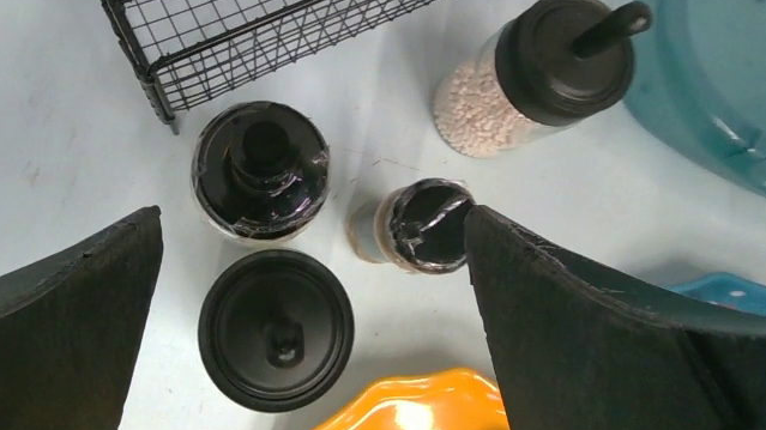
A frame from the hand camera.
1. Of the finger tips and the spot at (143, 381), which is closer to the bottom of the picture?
the spot at (143, 381)
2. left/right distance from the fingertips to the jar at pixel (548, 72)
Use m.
right: 0.109
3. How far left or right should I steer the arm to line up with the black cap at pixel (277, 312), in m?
left: 0.014
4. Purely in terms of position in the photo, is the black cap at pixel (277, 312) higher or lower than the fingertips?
lower
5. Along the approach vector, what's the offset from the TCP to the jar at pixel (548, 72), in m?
0.102
